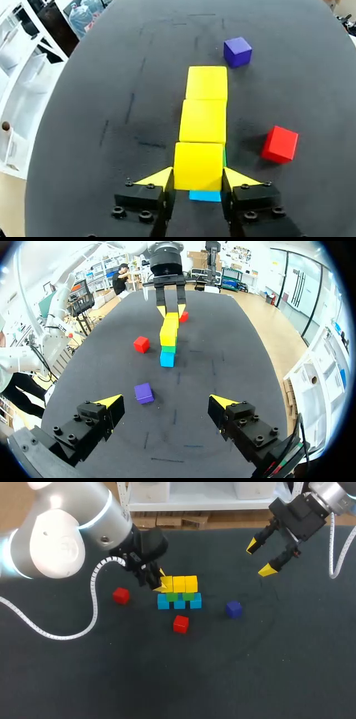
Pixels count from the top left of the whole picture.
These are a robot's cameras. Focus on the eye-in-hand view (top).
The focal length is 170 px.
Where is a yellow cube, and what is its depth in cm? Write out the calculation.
Position in the image: (199, 165)
Edge pixels: (173, 166), (223, 167)
Span in pixels = √((223 - 173)² + (167 - 166)²) = 50 px
Actual span ≈ 3.1 cm
Depth = focal length × actual span / span in pixels = 170 × 3.1 / 50 = 10.5 cm
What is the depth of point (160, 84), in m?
0.24
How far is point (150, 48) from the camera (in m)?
0.28
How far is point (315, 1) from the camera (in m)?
0.35
